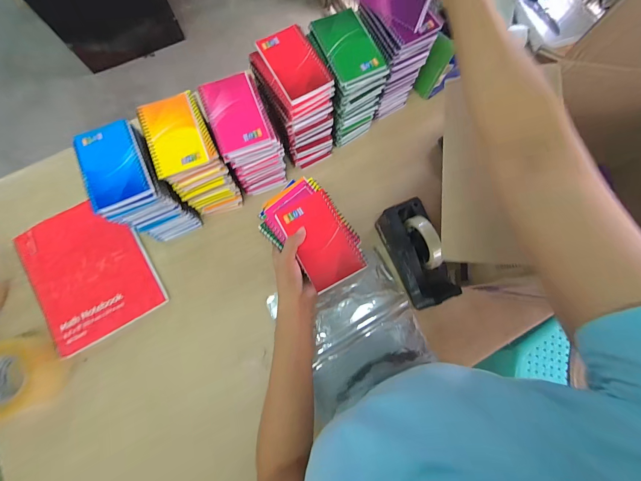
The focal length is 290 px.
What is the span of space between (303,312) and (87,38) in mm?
2301

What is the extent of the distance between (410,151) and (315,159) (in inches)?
10.99

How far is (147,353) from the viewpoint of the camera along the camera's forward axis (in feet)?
2.084

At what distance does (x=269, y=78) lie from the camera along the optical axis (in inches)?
19.81

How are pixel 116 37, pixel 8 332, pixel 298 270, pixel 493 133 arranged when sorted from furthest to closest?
pixel 116 37, pixel 8 332, pixel 298 270, pixel 493 133

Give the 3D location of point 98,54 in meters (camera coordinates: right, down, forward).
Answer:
(-1.376, -1.157, 1.795)

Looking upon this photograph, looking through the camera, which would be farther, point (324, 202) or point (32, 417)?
point (32, 417)

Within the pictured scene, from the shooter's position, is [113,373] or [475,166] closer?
[475,166]

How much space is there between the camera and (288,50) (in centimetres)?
51.0

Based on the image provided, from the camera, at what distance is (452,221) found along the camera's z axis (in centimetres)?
37.5

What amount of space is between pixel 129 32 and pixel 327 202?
6.943 feet

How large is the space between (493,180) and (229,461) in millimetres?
848

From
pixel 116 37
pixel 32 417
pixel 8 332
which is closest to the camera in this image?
pixel 32 417

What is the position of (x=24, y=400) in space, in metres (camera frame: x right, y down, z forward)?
(-0.558, 0.302, 0.546)

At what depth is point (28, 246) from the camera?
0.619 meters

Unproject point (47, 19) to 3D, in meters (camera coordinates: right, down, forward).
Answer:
(-1.530, -1.237, 1.622)

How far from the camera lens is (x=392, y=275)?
2.073 ft

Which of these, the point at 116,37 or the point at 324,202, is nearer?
the point at 324,202

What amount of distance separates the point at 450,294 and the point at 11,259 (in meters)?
0.939

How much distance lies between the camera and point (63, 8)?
1596mm

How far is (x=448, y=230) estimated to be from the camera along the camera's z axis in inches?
14.93

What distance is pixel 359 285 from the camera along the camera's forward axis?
62.9 cm

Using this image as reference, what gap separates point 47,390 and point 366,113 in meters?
0.865
